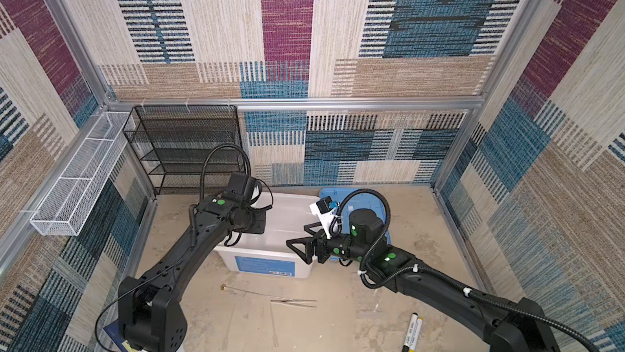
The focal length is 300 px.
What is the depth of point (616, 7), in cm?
59.5
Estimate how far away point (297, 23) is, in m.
0.805
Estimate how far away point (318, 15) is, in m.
0.793
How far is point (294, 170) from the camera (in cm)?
122.9
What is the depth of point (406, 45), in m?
0.861
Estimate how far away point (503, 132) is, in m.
0.904
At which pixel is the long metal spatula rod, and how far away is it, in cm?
(224, 287), 94.8 cm
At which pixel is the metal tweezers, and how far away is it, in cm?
(288, 301), 91.9 cm
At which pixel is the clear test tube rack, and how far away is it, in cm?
(368, 306), 89.4 cm
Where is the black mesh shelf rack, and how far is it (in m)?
(188, 149), 1.123 m
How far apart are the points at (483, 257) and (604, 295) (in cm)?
38.9
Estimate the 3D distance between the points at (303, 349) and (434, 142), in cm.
88.7
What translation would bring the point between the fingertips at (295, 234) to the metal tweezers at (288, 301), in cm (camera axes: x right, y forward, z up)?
-1.8, 14.6, -21.2
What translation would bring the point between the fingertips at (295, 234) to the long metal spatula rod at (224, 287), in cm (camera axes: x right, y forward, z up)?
-22.2, 17.4, -17.7
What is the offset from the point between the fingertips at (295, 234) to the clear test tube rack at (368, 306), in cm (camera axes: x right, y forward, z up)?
22.3, 12.1, -22.2
